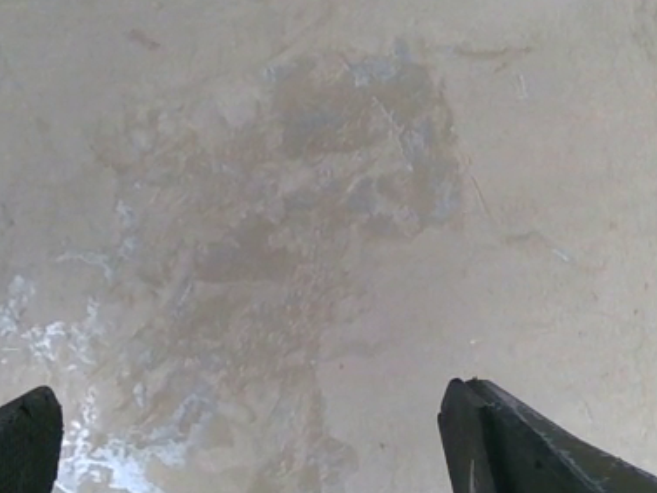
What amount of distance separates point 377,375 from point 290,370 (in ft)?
0.117

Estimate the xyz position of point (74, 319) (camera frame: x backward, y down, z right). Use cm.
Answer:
(-28.4, 2.8, -9.8)

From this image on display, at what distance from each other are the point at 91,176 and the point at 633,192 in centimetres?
22.9

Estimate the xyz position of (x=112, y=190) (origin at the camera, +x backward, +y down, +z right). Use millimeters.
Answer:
(-290, -22, -85)

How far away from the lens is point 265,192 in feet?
0.988

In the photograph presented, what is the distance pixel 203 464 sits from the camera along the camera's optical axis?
0.289 m

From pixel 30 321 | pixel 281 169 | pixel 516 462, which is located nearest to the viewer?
pixel 516 462

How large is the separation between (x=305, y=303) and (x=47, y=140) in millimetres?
119

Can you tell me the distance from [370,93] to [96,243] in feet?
0.413

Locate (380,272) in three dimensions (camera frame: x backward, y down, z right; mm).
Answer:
(-308, 11, 21)

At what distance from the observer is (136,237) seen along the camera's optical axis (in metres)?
0.291

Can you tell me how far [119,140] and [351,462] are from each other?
158mm

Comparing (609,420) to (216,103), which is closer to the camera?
(216,103)

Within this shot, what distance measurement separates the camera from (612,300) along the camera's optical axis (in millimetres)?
325

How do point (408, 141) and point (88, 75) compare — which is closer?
point (88, 75)

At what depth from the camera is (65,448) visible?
280 mm

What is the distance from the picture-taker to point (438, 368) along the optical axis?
1.014ft

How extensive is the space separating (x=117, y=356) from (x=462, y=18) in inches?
7.85

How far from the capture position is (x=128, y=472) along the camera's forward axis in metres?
0.284

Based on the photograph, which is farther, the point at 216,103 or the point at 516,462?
the point at 216,103

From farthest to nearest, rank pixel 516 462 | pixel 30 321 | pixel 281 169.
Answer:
1. pixel 281 169
2. pixel 30 321
3. pixel 516 462

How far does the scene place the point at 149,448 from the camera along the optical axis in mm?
286

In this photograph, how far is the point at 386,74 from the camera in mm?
314
